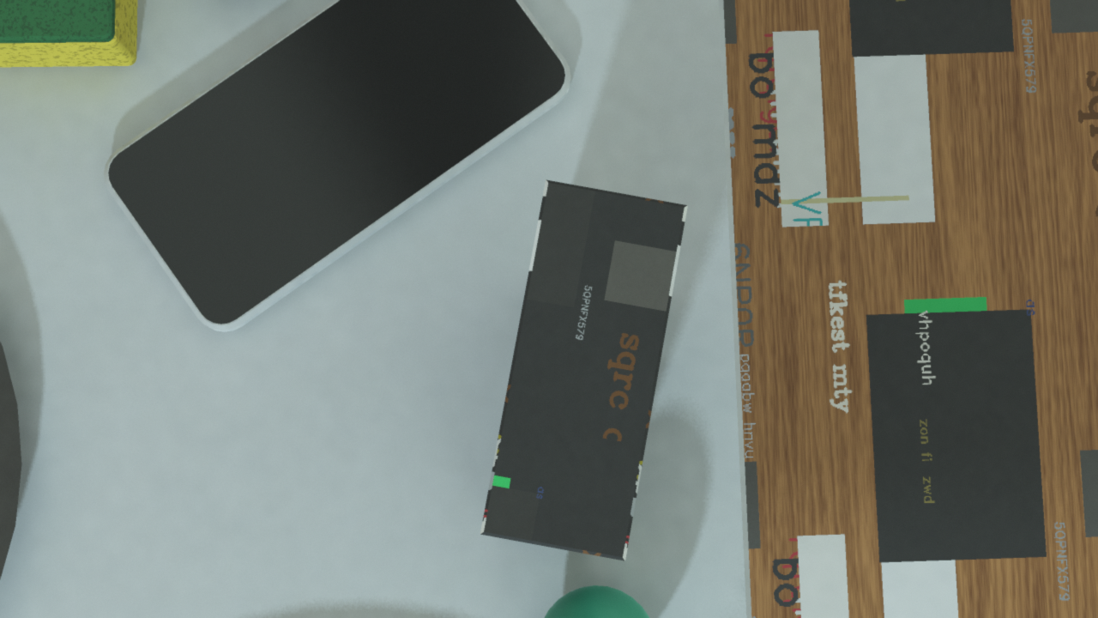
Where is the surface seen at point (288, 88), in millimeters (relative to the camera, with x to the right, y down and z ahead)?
(-91, -77, 620)

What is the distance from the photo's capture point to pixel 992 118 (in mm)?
1342

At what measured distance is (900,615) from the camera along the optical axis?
1.300 meters

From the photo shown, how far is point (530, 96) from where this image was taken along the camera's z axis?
0.620 metres

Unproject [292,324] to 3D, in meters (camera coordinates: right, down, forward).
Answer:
(-0.090, 0.006, 0.619)

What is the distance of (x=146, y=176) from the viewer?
0.617m

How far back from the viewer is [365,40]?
0.622m

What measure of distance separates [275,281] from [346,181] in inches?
1.68

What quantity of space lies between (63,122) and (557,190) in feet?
0.834

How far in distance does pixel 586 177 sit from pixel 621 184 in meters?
0.013

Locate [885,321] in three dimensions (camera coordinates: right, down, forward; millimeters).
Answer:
(252, 9, 1324)

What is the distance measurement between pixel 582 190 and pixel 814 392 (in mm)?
899

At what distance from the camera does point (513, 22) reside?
24.53 inches

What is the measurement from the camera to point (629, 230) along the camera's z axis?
44.4 centimetres

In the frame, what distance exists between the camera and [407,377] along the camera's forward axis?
24.31 inches

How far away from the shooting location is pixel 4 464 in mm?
599

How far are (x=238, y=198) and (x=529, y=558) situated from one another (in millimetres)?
160

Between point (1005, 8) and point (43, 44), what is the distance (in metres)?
0.926
